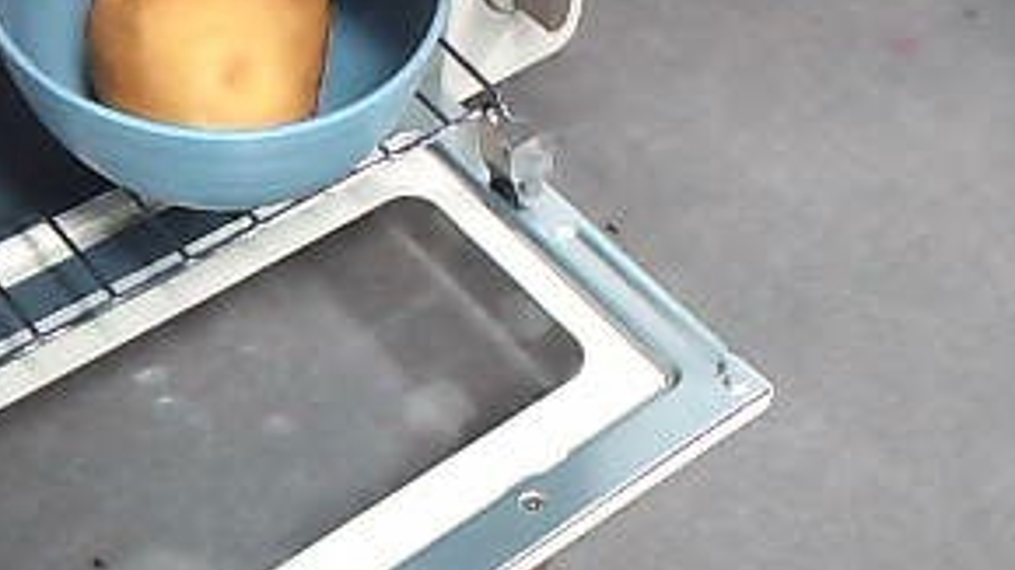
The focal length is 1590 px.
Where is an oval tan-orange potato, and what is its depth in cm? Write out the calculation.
Pixel: (211, 1)
Edge pixels: (92, 3), (330, 3)
Span in pixels = 330 - 92 = 238 px
Real span ~ 6.2 cm
Distance from the camera = focal length * real span / span in pixels = 1590 * 6.2 / 238 = 41.4 cm
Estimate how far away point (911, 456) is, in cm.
51.8
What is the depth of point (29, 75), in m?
0.389
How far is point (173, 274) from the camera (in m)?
0.499
